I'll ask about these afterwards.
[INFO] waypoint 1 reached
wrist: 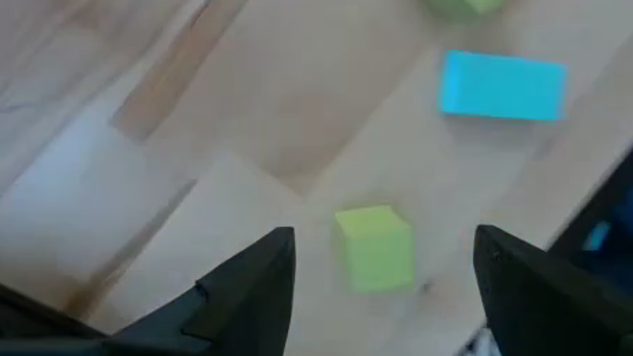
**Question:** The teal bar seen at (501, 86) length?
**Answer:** about 6.2 cm

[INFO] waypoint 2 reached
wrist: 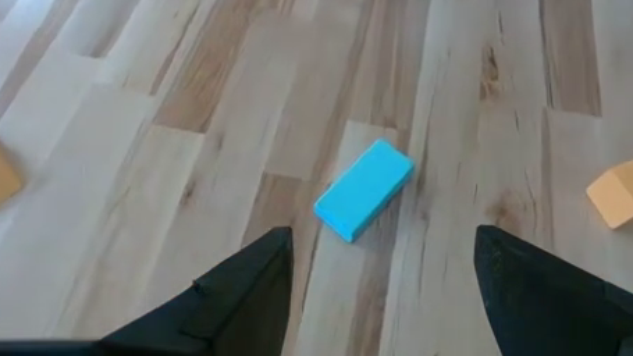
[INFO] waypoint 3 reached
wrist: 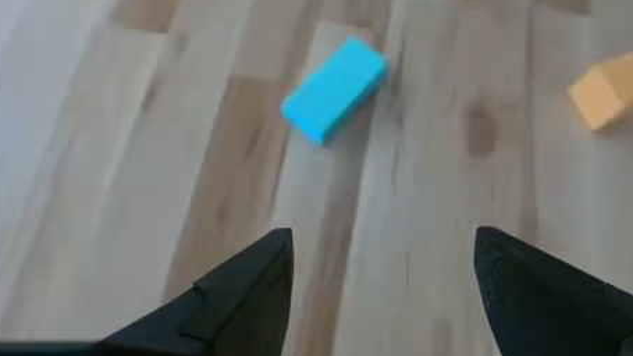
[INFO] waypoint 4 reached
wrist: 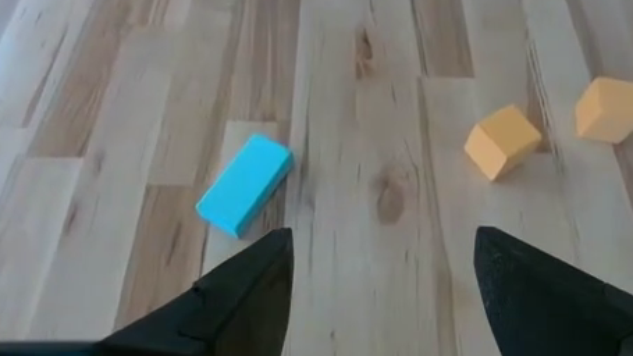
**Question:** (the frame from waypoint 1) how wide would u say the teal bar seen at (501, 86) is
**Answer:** about 2.9 cm

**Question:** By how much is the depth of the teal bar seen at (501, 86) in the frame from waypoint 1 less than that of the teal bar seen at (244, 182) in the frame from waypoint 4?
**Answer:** 5.3 cm

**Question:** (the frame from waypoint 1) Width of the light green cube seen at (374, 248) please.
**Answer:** about 3.3 cm

